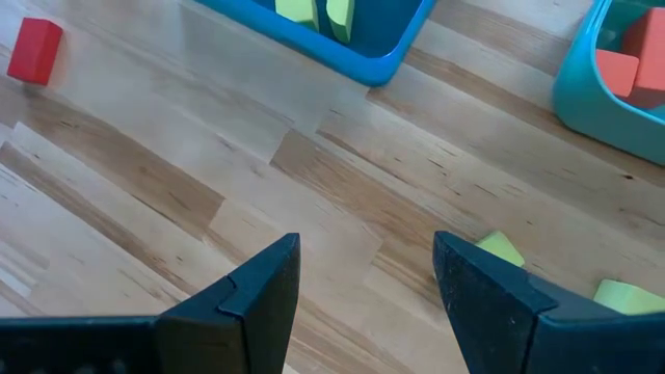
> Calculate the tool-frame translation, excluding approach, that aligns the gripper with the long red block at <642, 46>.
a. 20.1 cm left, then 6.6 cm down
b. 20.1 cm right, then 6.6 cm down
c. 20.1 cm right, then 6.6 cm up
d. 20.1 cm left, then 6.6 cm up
c. 20.1 cm right, then 6.6 cm up
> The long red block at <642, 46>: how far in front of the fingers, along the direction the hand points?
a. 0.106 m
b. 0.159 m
b. 0.159 m
